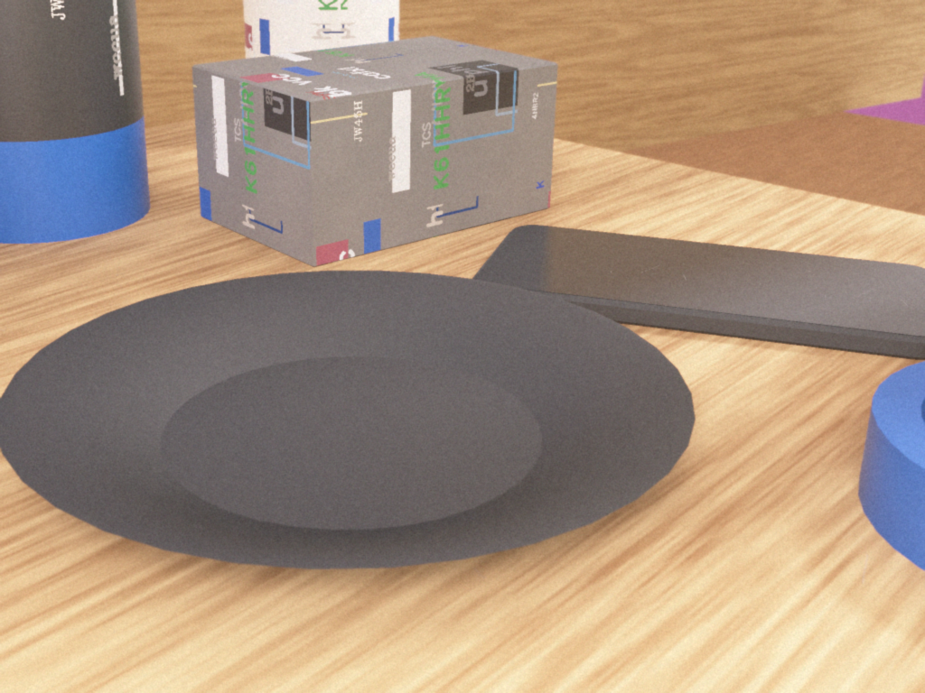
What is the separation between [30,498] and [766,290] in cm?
25.5

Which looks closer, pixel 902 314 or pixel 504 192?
pixel 902 314

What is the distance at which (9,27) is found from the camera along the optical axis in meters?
0.463

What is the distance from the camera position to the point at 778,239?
20.64 inches

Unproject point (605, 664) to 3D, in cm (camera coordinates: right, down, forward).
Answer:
(2.9, 6.5, 26.1)

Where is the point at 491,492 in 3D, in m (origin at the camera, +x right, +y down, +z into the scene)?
(0.007, 0.036, 0.317)

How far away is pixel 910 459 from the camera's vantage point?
0.295m

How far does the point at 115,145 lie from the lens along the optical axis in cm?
50.2

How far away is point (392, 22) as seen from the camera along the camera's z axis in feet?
2.145

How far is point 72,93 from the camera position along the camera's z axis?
1.579 feet

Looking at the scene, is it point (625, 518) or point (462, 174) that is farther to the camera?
point (462, 174)

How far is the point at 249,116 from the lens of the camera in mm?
484

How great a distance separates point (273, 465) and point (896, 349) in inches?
8.16

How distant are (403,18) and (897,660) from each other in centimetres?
356.9

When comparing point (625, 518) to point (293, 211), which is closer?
point (625, 518)

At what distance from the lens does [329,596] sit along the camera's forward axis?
28.0cm

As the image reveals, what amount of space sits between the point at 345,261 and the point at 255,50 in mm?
211
